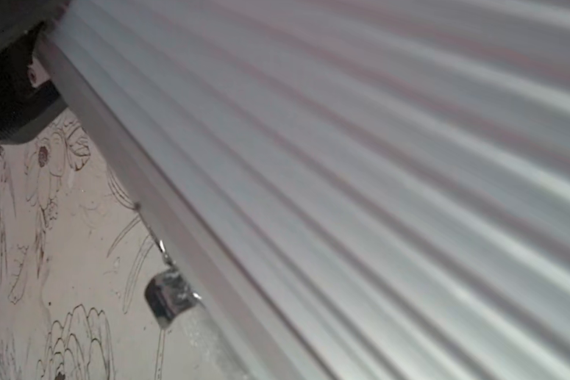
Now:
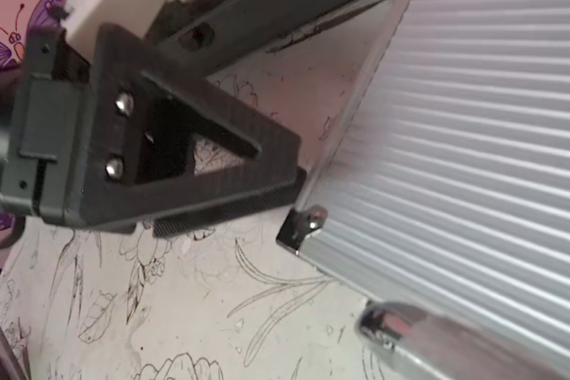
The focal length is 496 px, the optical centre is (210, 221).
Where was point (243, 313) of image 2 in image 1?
[119, 249]
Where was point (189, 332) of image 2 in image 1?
[80, 280]
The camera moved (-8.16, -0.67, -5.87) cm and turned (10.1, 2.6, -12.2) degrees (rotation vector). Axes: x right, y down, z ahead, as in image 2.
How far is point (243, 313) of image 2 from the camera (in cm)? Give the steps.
Match in image 1: (119, 249)
Lens distortion: small, but non-square pixels can throw off triangulation
Estimated depth ≈ 29.5 cm
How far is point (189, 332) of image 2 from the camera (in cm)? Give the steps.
Match in image 1: (80, 280)
Lens distortion: small, but non-square pixels can throw off triangulation
Estimated depth ≈ 32.6 cm
